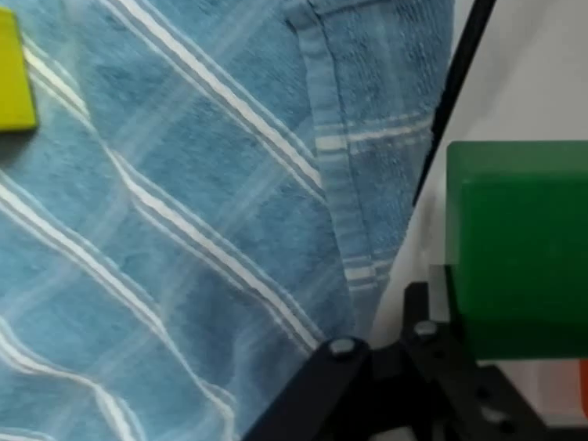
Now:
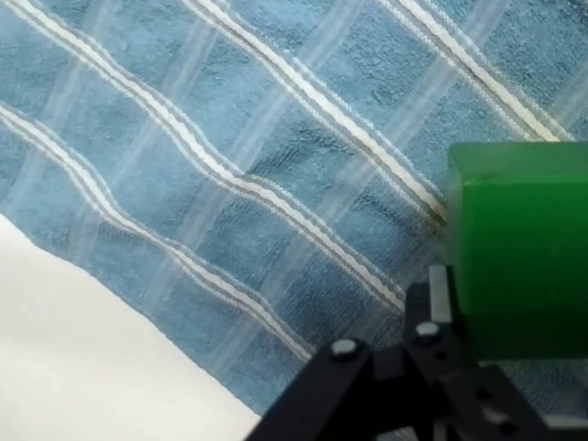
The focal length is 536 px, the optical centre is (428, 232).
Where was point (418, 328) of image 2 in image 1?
on the gripper
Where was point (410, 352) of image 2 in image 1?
on the gripper
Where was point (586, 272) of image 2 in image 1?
moved
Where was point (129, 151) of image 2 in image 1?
out of view
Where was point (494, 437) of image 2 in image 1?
on the gripper
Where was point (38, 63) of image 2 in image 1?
out of view
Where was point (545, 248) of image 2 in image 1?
moved
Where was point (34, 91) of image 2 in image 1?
out of view
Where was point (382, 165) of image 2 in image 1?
out of view
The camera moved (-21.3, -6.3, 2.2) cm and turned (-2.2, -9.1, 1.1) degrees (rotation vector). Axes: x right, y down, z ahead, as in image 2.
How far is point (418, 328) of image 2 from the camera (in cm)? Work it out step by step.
Same point in image 1: it moves with the camera, so can't triangulate
Estimated depth ~ 12.7 cm
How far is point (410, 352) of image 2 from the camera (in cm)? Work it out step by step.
Same point in image 1: it moves with the camera, so can't triangulate
Estimated depth ~ 11.9 cm
